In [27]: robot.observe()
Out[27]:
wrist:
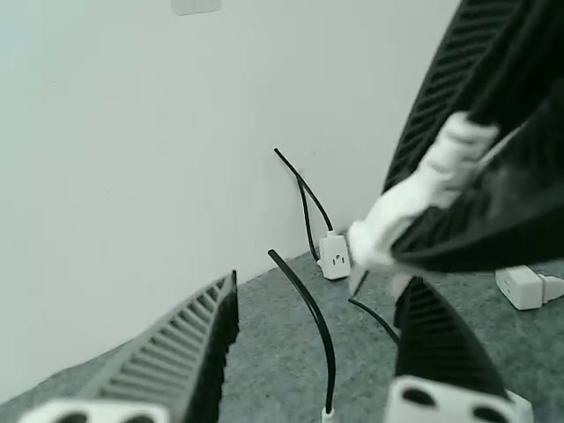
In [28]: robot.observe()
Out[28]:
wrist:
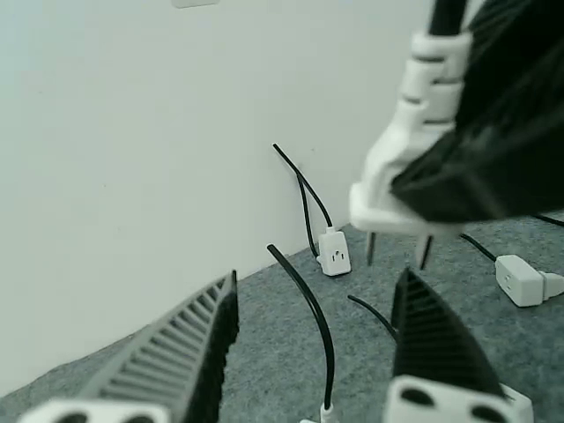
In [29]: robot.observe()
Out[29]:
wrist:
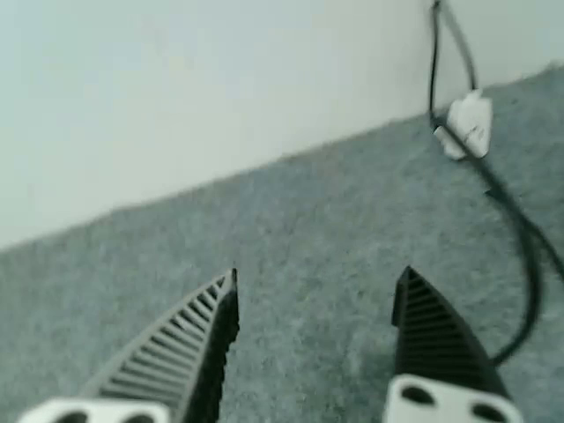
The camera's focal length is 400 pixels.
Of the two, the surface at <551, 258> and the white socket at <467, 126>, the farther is the white socket at <467, 126>.
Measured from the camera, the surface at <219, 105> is 38.6 cm away.
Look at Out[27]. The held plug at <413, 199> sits 9.2 cm from the camera.
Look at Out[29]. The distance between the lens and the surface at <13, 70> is 32.4 cm.
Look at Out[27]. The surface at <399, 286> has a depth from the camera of 11.5 cm.
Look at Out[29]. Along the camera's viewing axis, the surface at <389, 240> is 31.2 cm out.
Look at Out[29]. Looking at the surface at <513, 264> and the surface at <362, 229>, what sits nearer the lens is the surface at <513, 264>.
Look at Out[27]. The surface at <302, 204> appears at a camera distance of 56.2 cm.
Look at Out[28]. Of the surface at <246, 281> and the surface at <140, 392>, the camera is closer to the surface at <140, 392>.
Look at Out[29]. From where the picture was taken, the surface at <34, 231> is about 41.9 cm away.
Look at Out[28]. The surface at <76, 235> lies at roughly 44.4 cm from the camera.
